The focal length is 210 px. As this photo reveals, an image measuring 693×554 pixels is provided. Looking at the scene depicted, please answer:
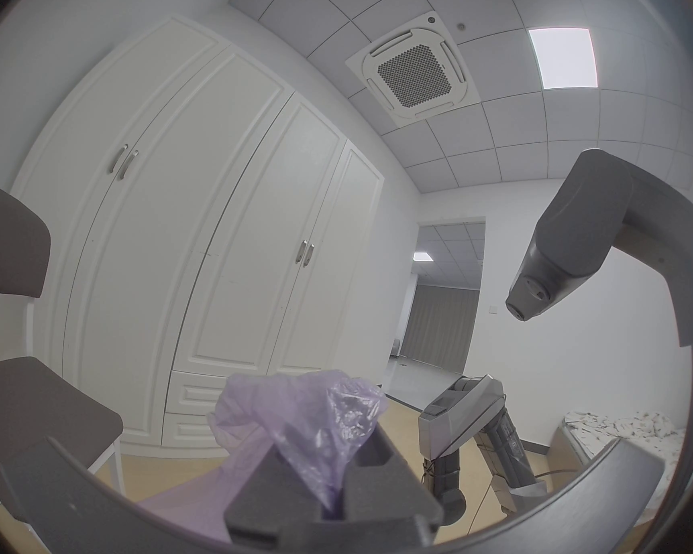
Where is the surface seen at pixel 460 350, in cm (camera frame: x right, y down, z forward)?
(278.2, 175.3, 456.5)

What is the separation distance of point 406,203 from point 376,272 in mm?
1129

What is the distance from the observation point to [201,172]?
587mm

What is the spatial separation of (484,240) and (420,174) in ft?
6.545

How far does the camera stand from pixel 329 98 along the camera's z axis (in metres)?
1.631

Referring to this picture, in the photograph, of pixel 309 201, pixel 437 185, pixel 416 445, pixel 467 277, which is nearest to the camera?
pixel 309 201

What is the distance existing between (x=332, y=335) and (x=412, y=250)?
7.014ft

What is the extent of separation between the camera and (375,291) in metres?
2.292

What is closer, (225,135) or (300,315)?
(225,135)

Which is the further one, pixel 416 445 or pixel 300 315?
pixel 416 445

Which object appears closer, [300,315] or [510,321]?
[300,315]

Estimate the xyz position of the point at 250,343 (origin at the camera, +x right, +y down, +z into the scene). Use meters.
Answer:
(-0.391, 0.272, 0.774)

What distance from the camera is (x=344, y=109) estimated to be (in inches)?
70.42

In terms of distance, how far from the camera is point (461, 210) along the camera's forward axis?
2.541 meters

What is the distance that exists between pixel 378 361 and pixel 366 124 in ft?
9.198

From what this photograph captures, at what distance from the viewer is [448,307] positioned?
18.481ft

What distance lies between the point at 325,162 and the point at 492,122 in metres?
1.857

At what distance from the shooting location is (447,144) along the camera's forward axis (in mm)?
2006

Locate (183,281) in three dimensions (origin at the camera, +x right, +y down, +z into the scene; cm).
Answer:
(-55.0, 1.4, 58.3)

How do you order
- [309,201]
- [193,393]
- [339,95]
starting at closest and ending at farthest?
[193,393] < [309,201] < [339,95]

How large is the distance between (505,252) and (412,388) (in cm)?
240.1

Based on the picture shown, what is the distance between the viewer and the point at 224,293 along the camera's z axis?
69.1 centimetres

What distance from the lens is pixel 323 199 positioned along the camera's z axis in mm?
994
